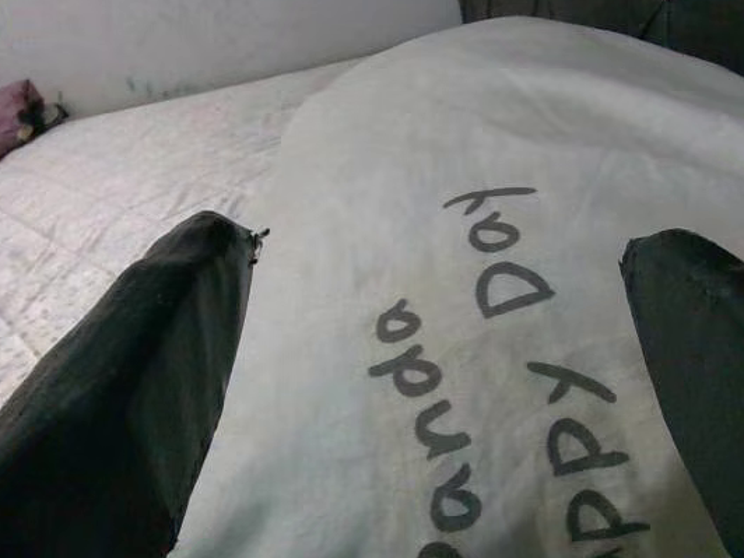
depth from camera for the lettering
Use cm. Digits only.
18.2
In this image, is the lettering narrower than 5 cm? Yes or no?
yes
